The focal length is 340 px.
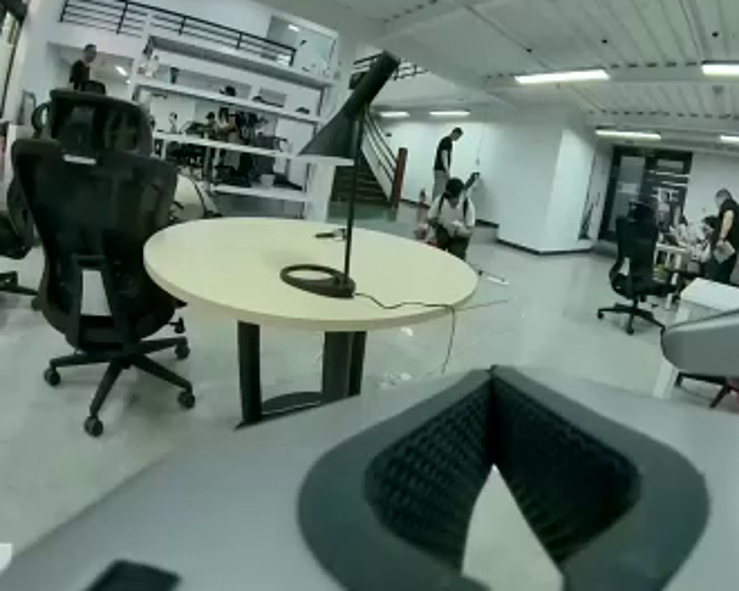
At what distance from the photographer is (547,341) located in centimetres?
242.3

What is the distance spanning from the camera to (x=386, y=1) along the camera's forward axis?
292.2 cm

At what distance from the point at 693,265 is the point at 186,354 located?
487.6cm

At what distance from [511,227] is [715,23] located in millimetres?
4418

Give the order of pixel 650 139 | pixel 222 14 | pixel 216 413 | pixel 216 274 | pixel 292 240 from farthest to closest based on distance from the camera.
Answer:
pixel 222 14
pixel 650 139
pixel 216 413
pixel 292 240
pixel 216 274

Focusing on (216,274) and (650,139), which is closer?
(216,274)

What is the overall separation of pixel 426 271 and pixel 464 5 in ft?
9.63

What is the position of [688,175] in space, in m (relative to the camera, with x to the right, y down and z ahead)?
(5.037, -1.703, 3.578)

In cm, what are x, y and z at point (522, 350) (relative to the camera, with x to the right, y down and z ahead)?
(105.8, 43.5, 229.9)

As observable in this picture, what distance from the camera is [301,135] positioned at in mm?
6628

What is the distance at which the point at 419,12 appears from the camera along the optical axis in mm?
2911

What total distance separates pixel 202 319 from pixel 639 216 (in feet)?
11.32

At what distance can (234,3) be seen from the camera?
587.7 cm

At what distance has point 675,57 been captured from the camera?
1.97 m

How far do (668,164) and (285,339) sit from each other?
228.53 inches

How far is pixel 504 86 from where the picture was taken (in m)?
4.24

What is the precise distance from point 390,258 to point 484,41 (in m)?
3.82

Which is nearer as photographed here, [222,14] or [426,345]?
[426,345]

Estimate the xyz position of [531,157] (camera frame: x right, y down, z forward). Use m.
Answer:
(2.603, -2.233, 4.791)

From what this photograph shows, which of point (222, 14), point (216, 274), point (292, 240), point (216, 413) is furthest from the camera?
point (222, 14)

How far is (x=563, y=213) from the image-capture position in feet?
15.97

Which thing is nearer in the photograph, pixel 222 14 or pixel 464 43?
pixel 464 43

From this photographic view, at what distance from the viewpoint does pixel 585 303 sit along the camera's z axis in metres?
3.18
